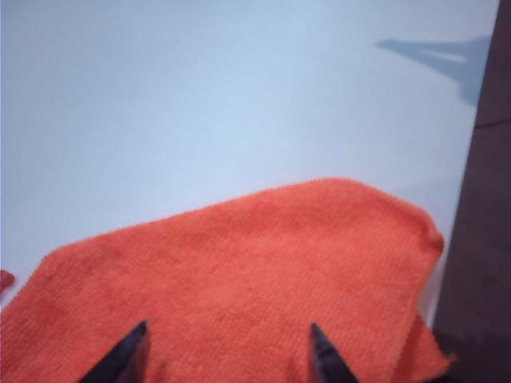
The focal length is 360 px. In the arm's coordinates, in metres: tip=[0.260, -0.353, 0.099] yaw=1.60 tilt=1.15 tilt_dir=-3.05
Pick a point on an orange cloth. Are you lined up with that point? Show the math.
Orange cloth: at (229, 279)
Where the gripper would land if lowered straight down: (254, 378)
Gap right in the picture ≈ -0.013 m
Gap up in the picture ≈ 0.041 m
Picture right, in the arm's axes = (cos(yaw), sin(yaw)) = (cos(1.60), sin(1.60)) = (-0.029, 1.000)
Picture up, in the arm's axes = (-sin(yaw), cos(yaw)) = (-1.000, -0.029)
Move = gap right × picture right + gap up × picture up = -0.013 × (-0.029, 1.000) + 0.041 × (-1.000, -0.029) = (-0.041, -0.014) m
Target = tip + move = (0.260, -0.353) + (-0.041, -0.014) = (0.219, -0.367) m
Length of the move = √((-0.041)² + (-0.014)²) = 0.043 m
Lined up (within 0.02 m)? 0.043 ≥ 0.02, so no
